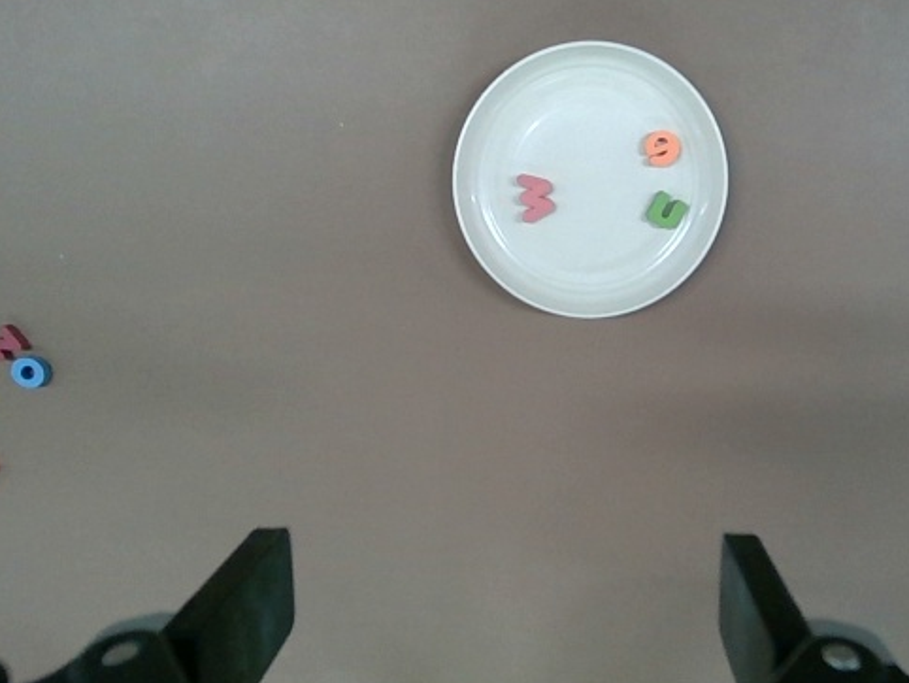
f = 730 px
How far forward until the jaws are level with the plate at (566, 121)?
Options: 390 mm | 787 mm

390 mm

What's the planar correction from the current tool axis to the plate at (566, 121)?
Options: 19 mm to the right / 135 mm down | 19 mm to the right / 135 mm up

19 mm to the right / 135 mm up

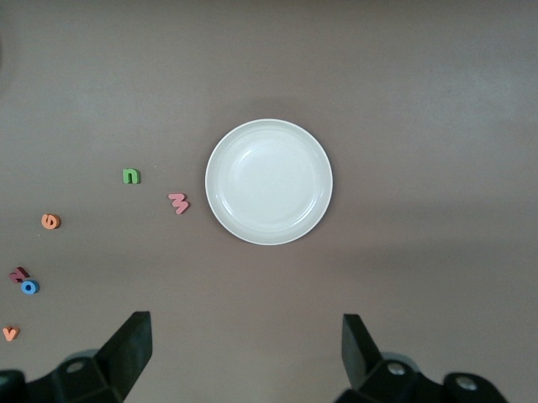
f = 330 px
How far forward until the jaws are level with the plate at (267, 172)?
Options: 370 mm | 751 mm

370 mm

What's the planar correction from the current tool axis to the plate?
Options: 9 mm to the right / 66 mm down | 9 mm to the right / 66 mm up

9 mm to the right / 66 mm up

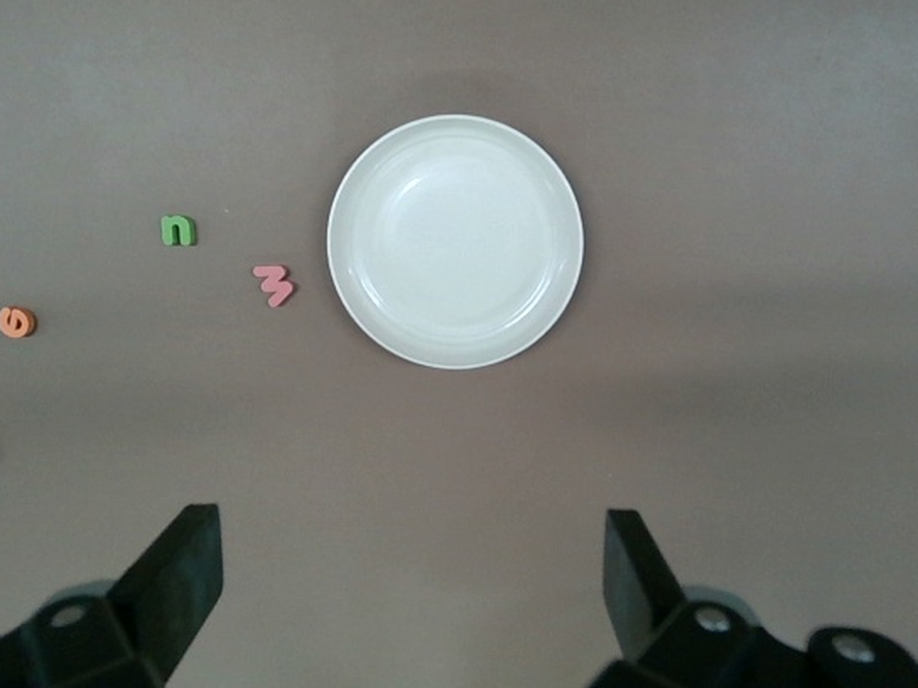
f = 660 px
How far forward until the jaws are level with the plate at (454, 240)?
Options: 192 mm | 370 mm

370 mm

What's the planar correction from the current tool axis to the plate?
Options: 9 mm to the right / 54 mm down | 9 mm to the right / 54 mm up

9 mm to the right / 54 mm up

